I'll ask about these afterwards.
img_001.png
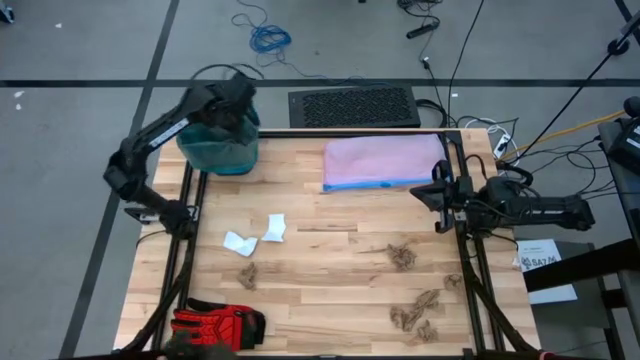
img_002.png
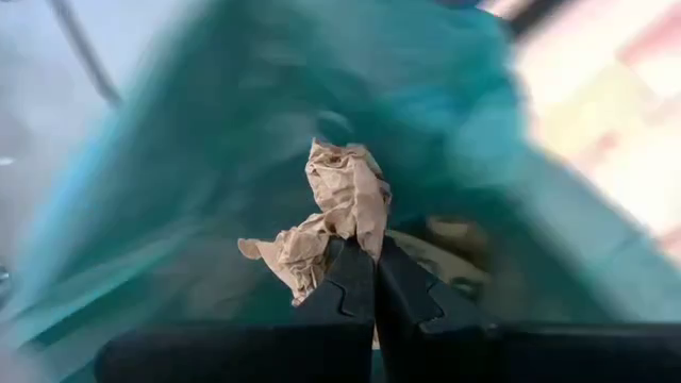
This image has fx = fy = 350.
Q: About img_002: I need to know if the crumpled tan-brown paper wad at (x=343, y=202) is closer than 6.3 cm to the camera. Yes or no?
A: No
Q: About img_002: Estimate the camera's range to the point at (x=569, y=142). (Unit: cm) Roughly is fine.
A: 27 cm
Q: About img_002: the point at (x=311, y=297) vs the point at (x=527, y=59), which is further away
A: The point at (x=527, y=59)
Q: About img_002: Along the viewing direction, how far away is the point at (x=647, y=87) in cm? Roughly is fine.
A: 25 cm
